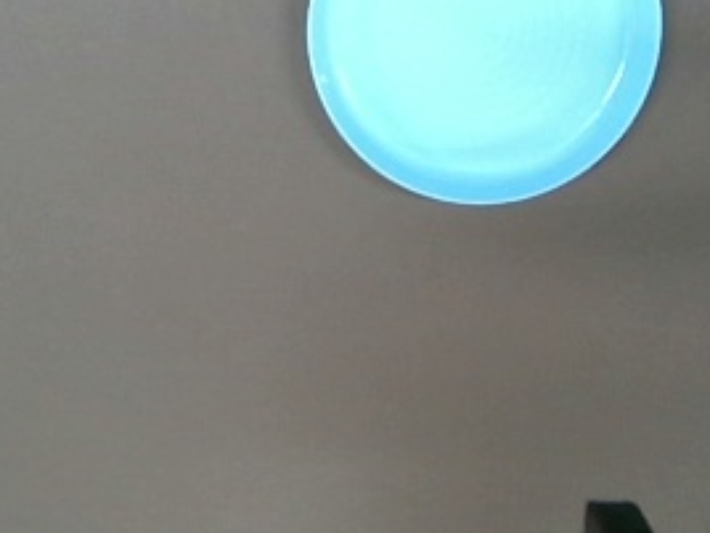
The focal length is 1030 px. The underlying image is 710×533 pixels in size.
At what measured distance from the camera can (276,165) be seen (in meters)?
0.579

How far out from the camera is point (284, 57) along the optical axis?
55.9cm

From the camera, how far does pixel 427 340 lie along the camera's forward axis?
1.997 ft

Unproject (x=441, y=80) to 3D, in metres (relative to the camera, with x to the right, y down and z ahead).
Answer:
(0.047, -0.102, 0.555)

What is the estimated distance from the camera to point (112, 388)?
0.626 metres

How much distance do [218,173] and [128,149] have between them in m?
0.053

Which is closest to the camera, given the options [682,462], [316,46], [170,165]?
[316,46]

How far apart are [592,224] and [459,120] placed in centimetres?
9.7

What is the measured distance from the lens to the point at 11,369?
62.5cm

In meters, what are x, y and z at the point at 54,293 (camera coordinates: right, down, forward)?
(-0.178, 0.015, 0.608)

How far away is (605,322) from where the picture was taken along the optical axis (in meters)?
0.601

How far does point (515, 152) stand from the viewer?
565mm

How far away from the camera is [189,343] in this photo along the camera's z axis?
2.018 feet

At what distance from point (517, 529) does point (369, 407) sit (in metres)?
0.121

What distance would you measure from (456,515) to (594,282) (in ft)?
0.553

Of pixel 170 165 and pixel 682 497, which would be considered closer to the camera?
pixel 170 165

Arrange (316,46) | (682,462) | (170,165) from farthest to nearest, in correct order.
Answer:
(682,462), (170,165), (316,46)

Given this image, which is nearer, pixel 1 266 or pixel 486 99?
pixel 486 99

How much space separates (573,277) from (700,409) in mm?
113

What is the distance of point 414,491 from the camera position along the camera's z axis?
640 mm

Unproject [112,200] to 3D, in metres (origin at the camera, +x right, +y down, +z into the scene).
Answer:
(-0.140, -0.039, 0.589)

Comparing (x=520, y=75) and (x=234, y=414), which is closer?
(x=520, y=75)

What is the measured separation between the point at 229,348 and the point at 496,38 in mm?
238
